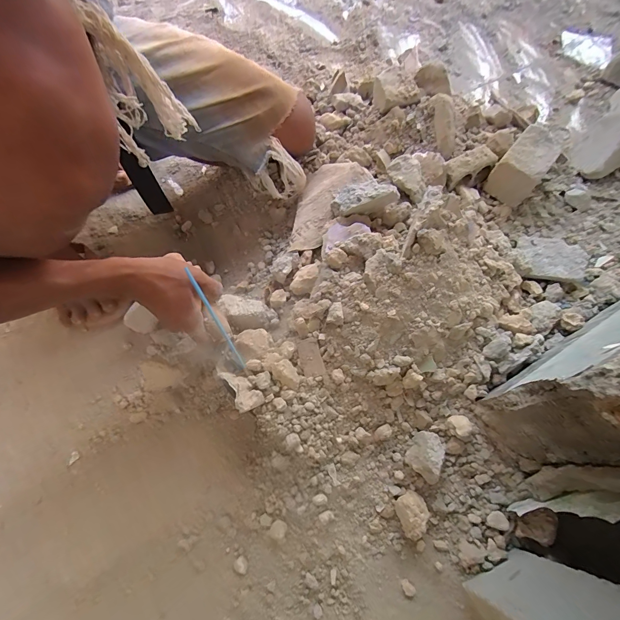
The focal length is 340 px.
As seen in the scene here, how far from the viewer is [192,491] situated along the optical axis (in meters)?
0.44

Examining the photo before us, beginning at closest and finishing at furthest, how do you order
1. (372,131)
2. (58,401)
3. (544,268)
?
(58,401) < (544,268) < (372,131)

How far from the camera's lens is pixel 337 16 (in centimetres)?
90.9

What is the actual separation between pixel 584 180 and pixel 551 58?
0.48m

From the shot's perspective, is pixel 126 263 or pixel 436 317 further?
pixel 436 317

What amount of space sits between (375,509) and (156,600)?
27.2cm

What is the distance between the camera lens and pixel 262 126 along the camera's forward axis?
0.50 m

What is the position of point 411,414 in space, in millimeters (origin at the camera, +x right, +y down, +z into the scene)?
(134, 138, 453)

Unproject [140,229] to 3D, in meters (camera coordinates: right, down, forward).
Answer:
(-0.314, -0.150, 0.637)

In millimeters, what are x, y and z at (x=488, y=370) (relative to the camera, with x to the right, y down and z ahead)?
(229, 78, 442)

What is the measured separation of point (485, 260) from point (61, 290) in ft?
1.74

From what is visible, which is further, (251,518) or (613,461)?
(251,518)

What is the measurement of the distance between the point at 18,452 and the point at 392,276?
0.54m

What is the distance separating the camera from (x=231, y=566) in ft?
1.33

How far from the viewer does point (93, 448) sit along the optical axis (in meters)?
0.47

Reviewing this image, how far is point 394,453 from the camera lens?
451 mm

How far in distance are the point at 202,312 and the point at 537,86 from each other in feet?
3.33

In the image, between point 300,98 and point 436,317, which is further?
point 300,98

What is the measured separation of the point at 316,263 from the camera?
50.5 centimetres

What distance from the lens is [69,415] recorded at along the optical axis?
1.593ft

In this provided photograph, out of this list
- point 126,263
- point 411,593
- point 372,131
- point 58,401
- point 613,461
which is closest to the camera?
point 613,461

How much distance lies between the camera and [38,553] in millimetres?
408

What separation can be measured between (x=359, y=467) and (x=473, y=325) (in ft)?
0.78
